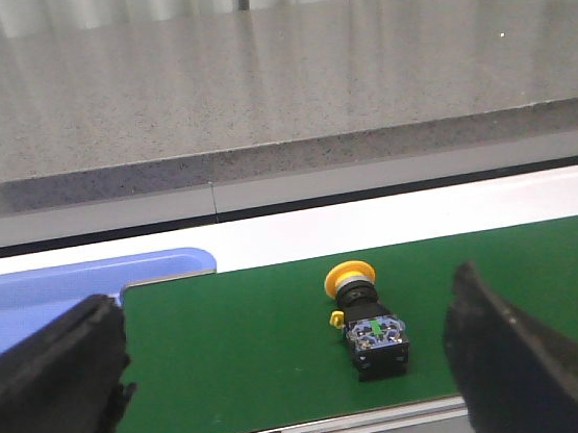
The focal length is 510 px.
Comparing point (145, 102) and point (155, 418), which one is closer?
point (155, 418)

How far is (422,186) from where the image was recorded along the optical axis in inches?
24.98

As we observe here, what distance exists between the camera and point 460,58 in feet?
2.45

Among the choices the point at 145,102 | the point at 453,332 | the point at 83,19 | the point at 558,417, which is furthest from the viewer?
the point at 83,19

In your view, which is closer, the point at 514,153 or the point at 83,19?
the point at 514,153

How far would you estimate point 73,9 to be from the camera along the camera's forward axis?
1.07m

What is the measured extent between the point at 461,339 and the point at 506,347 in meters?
0.02

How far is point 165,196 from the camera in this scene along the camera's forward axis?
584 millimetres

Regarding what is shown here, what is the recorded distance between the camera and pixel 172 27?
105.2cm

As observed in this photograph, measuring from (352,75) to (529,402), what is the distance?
2.282 ft

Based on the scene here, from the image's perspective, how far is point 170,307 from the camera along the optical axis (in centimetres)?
40.2

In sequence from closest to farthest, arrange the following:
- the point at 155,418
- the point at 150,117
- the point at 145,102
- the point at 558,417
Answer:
1. the point at 558,417
2. the point at 155,418
3. the point at 150,117
4. the point at 145,102

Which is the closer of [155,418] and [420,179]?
[155,418]

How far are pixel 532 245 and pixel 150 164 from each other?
0.38 meters

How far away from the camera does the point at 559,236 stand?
43.0cm

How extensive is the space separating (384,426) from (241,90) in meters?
0.52

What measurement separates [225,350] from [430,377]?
0.457ft

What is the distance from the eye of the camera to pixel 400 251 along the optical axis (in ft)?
1.43

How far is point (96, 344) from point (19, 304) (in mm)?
478

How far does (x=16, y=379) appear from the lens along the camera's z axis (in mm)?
73

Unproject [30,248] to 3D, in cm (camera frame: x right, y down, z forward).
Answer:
(-29.9, 3.7, 59.5)

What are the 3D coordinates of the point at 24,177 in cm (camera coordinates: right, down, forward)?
(-28.0, -4.1, 54.1)

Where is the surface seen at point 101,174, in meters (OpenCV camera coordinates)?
(-0.202, -0.046, 0.551)
